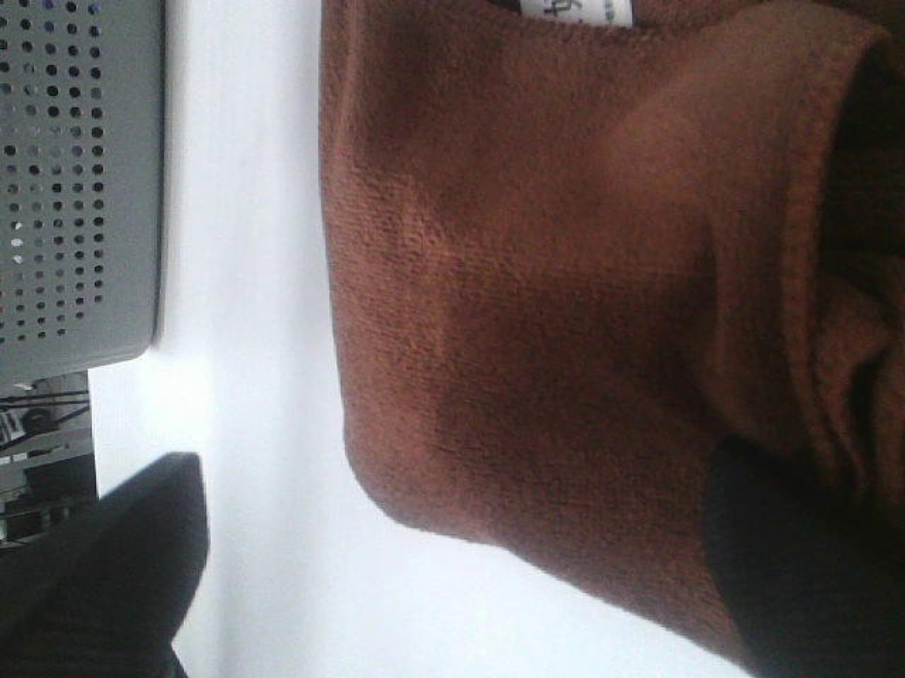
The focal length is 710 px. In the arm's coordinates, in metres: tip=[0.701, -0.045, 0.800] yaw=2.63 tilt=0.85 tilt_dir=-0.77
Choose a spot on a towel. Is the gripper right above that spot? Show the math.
Towel: pixel (566, 283)
Spot straight below the gripper: (548, 461)
Error right in the image ≈ 0.000 m
Error up in the image ≈ 0.034 m
Image right, in the arm's axes = (cos(yaw), sin(yaw)) = (cos(2.63), sin(2.63)) = (-0.872, 0.490)
Image up, in the arm's axes = (-sin(yaw), cos(yaw)) = (-0.490, -0.872)
Move = error right · image right + error up · image up = 0.000 · (-0.872, 0.490) + 0.034 · (-0.490, -0.872) = (-0.017, -0.030) m
Goal = tip + move = (0.701, -0.045) + (-0.017, -0.030) = (0.684, -0.075) m
Length of the move = √((-0.017)² + (-0.030)²) = 0.034 m
Lined up (within 0.02 m)? 0.034 ≥ 0.02, so no
